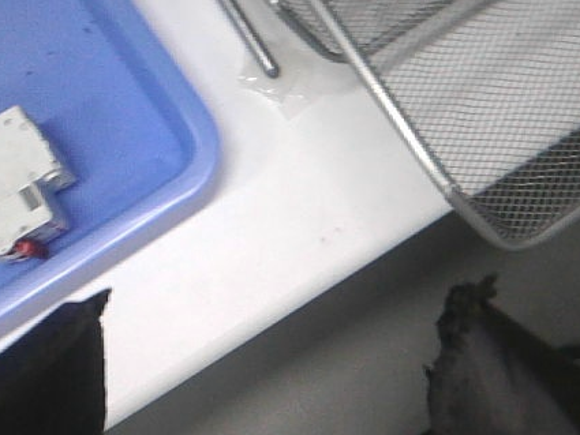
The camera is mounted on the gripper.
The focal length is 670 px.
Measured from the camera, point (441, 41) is 406 millimetres away.
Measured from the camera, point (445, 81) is 403 millimetres away.
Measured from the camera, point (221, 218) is 388 millimetres away.
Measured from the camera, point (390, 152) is 399 millimetres away.
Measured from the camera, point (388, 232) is 389 millimetres away.
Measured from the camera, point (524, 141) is 393 millimetres away.
